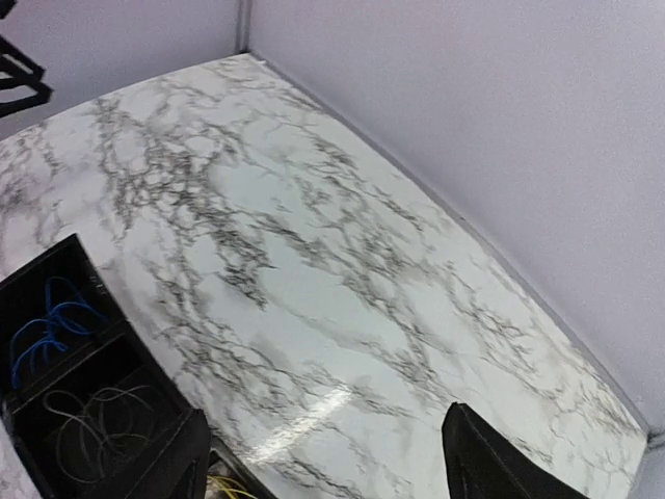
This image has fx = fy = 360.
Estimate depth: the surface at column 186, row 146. 51.5 centimeters
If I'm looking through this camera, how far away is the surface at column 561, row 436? 34.7 centimeters
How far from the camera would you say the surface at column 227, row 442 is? 29.6 centimeters
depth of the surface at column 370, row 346 38.3 centimeters
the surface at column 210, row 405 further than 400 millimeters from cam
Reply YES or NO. NO
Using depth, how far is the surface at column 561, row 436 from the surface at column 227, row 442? 40.5 centimeters
